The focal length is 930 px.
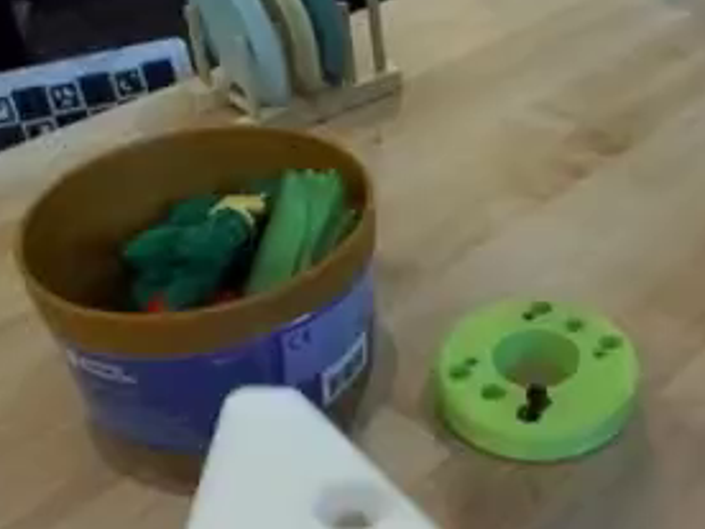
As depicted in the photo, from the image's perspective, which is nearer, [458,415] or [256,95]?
[458,415]

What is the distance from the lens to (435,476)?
1.227 feet

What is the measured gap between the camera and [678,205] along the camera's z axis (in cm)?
51.6

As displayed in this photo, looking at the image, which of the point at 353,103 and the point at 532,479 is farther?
the point at 353,103

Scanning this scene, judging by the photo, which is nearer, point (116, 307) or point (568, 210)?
point (116, 307)

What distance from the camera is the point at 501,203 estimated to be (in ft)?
1.758

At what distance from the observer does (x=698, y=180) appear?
1.760 feet

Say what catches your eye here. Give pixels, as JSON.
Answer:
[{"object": "bucket", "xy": [192, 300]}]

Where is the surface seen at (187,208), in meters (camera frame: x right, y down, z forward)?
(-0.071, -0.025, 0.421)

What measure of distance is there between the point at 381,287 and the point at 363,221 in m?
0.139

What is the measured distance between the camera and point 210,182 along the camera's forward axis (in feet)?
1.428

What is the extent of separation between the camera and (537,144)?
58.8 cm

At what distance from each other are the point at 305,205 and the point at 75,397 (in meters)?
0.150

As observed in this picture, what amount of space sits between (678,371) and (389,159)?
0.248m

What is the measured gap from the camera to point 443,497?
0.365m

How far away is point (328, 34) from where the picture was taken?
0.609 metres

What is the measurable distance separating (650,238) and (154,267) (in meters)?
0.267

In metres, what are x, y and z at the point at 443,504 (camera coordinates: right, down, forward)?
(0.036, 0.094, 0.362)
